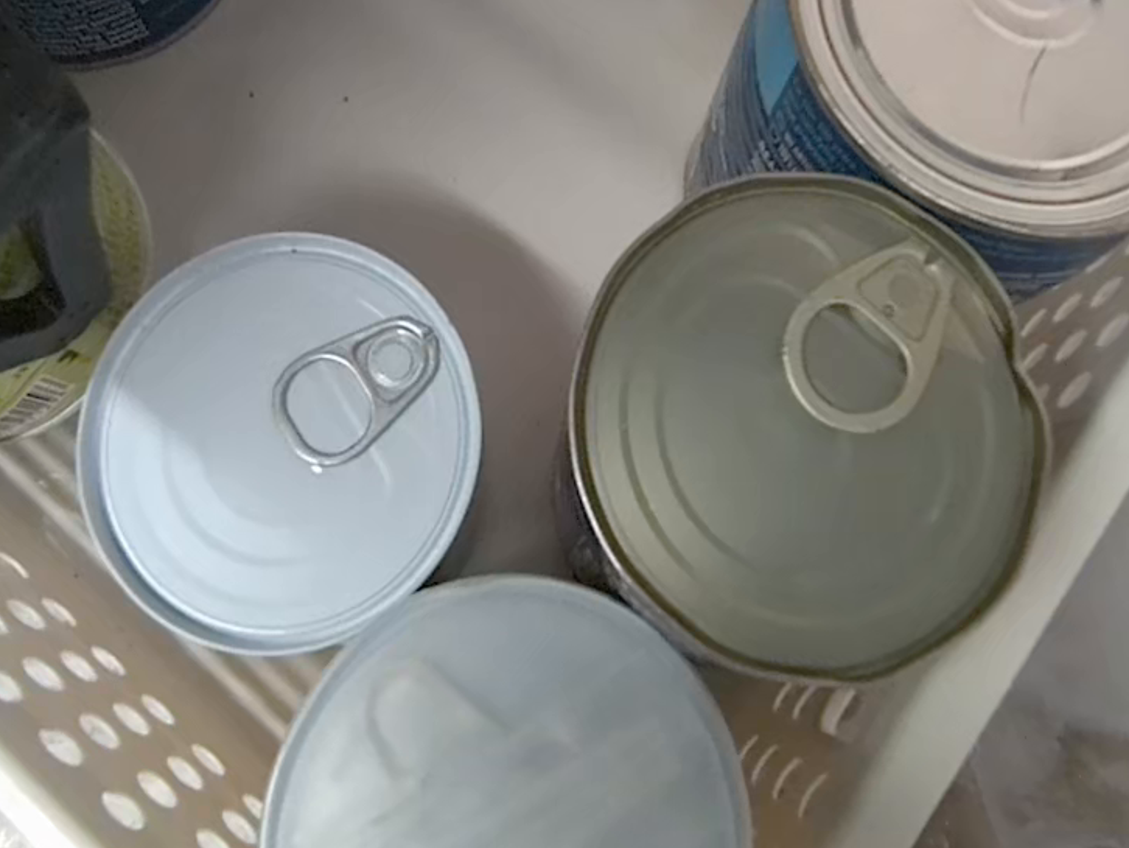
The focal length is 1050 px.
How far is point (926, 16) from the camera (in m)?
0.18
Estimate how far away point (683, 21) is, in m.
0.29
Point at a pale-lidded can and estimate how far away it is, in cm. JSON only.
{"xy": [800, 472], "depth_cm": 15.9}
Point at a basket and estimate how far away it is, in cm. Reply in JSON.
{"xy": [437, 91], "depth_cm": 28.2}
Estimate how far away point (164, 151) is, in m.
0.27
